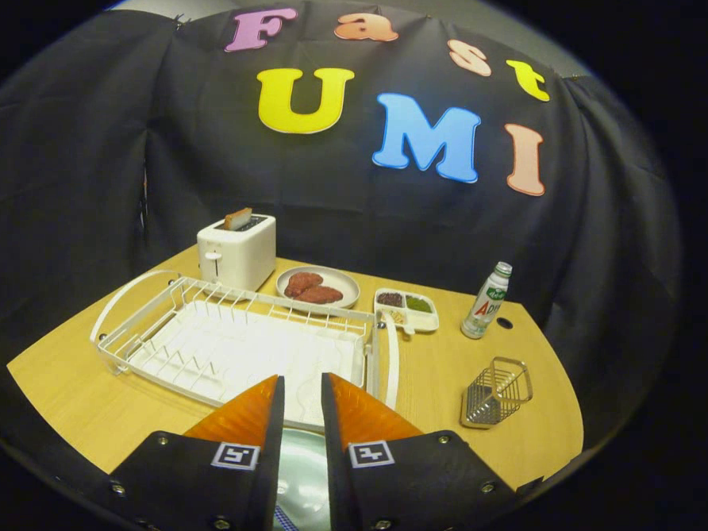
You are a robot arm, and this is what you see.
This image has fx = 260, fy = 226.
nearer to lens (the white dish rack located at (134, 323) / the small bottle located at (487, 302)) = white dish rack
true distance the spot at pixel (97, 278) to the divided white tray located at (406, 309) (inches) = 40.1
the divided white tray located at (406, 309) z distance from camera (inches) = 23.1
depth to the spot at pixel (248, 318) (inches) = 18.4
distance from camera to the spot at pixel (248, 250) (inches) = 19.3
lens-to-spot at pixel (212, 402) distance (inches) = 9.5
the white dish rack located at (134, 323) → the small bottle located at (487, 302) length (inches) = 26.3
